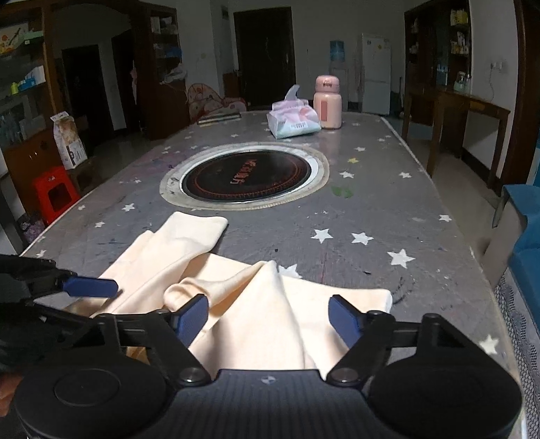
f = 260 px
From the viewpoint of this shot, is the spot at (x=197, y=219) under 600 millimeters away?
Yes

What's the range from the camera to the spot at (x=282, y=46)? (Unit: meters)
Roughly 3.924 meters

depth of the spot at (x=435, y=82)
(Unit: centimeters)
Roughly 306.7 centimeters

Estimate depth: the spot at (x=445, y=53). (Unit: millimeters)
Roughly 2426 millimeters

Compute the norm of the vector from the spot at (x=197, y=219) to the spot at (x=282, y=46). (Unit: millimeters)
Roughly 4780 millimeters

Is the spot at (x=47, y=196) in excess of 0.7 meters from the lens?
Yes

